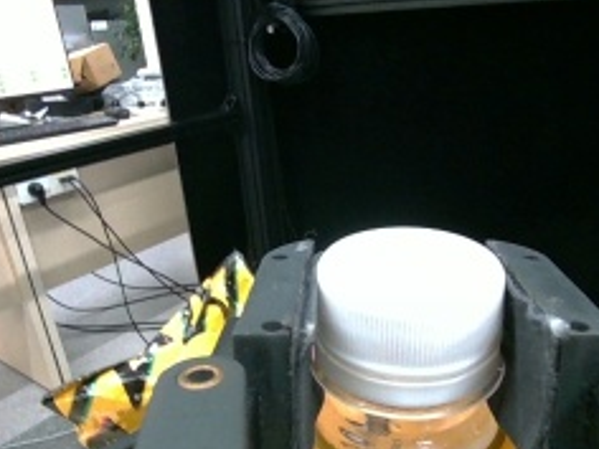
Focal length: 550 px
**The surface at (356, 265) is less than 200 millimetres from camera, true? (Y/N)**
Y.

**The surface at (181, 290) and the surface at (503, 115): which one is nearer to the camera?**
The surface at (503, 115).

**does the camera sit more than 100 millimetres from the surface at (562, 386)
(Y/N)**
N.

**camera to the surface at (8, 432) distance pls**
The depth is 1542 millimetres.

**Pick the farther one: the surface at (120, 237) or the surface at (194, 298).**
The surface at (120, 237), I'd say.

